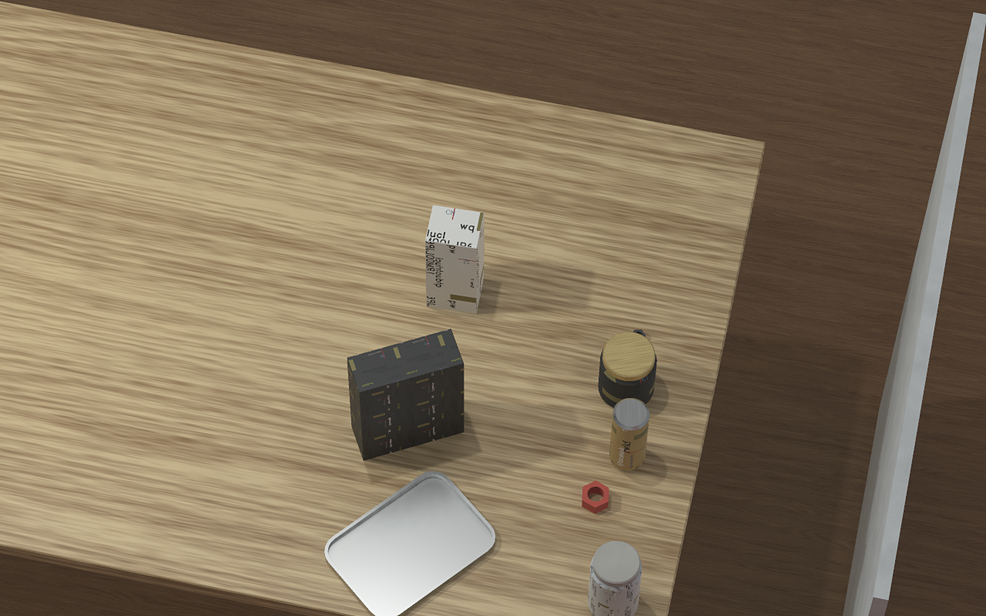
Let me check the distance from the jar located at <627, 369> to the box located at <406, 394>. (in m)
0.34 m.
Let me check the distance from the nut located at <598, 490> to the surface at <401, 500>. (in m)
0.29 m.
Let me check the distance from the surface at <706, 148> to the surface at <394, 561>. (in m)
0.86 m.
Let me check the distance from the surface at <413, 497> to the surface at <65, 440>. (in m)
0.52 m.
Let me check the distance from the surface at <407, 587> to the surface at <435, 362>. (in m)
0.33 m.
